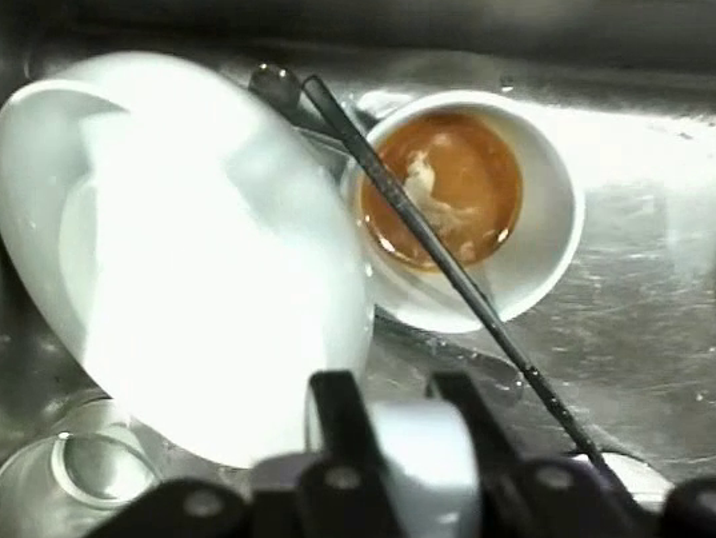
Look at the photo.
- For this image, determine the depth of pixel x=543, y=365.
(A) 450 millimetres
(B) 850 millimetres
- (A) 450 millimetres
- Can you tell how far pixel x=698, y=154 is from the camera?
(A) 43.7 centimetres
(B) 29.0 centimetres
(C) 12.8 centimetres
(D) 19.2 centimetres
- (A) 43.7 centimetres
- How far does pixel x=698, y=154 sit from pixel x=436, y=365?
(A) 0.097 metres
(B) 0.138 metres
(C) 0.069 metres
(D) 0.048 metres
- (B) 0.138 metres
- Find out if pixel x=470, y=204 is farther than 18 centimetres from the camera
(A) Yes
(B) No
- (A) Yes
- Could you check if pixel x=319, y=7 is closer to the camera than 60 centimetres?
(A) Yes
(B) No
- (A) Yes
